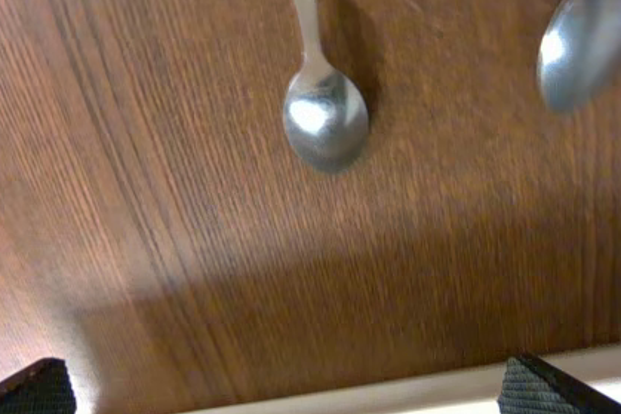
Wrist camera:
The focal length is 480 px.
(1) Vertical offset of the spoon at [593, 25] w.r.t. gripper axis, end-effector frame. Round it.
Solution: 0.06 m up relative to the gripper axis.
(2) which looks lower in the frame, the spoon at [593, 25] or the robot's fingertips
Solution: In the frame, the robot's fingertips appear lower than the spoon at [593, 25].
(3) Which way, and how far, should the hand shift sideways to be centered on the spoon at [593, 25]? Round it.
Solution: Around 0.09 m to the right.
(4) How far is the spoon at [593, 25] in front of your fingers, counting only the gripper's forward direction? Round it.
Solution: Approx. 0.08 m.
